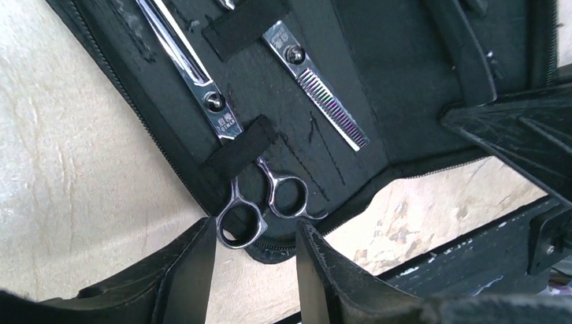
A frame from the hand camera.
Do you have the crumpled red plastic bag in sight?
no
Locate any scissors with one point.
(213, 99)
